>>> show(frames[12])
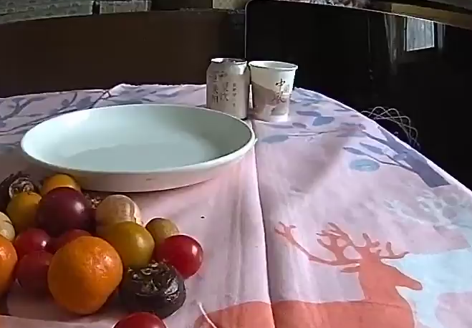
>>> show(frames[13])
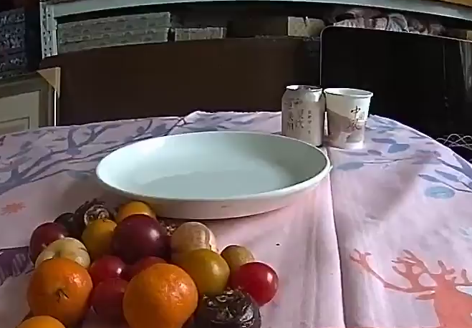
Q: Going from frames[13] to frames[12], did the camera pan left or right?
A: right
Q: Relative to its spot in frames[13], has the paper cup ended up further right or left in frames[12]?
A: left
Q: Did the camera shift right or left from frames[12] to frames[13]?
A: left
